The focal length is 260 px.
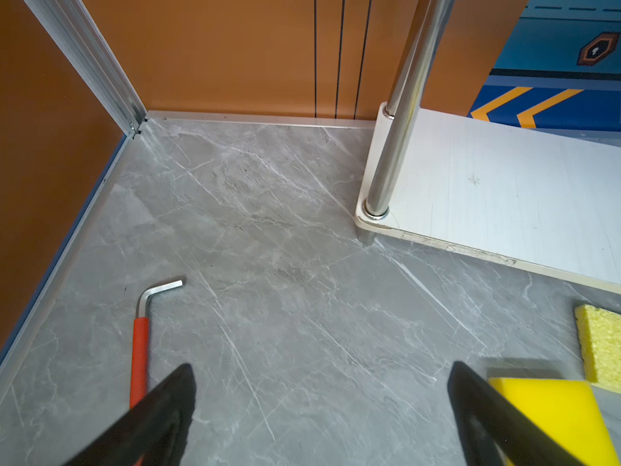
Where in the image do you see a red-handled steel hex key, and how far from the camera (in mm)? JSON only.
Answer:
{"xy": [140, 343], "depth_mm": 282}

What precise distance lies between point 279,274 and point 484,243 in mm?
231

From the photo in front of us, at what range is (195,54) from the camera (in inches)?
16.20

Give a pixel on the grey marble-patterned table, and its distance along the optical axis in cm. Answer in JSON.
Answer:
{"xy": [281, 242], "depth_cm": 34.4}

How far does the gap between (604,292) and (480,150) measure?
0.22 metres

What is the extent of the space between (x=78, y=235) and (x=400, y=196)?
1.369ft

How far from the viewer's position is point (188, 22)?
376 mm

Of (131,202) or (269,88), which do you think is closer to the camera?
(131,202)

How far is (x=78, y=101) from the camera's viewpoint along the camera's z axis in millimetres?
391

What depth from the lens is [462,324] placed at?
0.29 m

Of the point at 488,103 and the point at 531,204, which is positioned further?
the point at 488,103

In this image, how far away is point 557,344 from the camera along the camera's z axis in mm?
276

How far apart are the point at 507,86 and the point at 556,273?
1.050 ft

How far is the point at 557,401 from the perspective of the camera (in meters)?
0.23

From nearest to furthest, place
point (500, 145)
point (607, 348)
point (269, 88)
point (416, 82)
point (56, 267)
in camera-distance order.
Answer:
point (416, 82), point (607, 348), point (500, 145), point (56, 267), point (269, 88)

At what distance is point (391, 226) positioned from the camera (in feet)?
0.90

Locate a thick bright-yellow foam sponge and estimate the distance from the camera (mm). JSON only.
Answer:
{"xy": [563, 411], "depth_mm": 232}

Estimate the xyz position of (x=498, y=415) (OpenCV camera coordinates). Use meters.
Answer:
(0.052, 0.047, 0.069)

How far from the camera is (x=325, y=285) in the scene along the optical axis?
0.32 meters

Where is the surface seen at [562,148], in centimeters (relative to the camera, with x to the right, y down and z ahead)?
(33.0, -10.3, 32.2)
